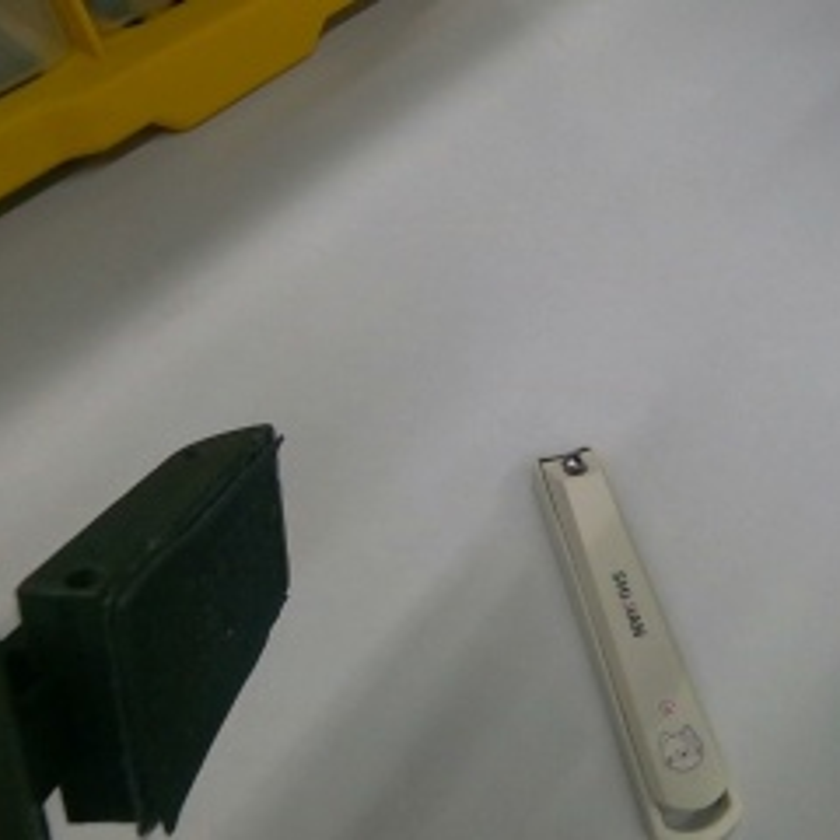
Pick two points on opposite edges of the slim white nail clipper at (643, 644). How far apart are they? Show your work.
Physical span ~ 1.4 cm
Opposite edges: (594, 661), (673, 635)
Span in pixels = sqrt((673 - 594)**2 + (661 - 635)**2) = 83 px
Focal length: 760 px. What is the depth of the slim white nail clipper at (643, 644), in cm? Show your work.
Depth = focal length * physical span / span in pixels = 760 * 1.4 / 83 = 12.8 cm
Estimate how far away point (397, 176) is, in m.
0.205
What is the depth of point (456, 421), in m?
0.163
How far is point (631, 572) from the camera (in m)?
0.133
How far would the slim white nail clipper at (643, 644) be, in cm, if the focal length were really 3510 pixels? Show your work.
Depth = focal length * physical span / span in pixels = 3510 * 1.4 / 83 = 59.2 cm
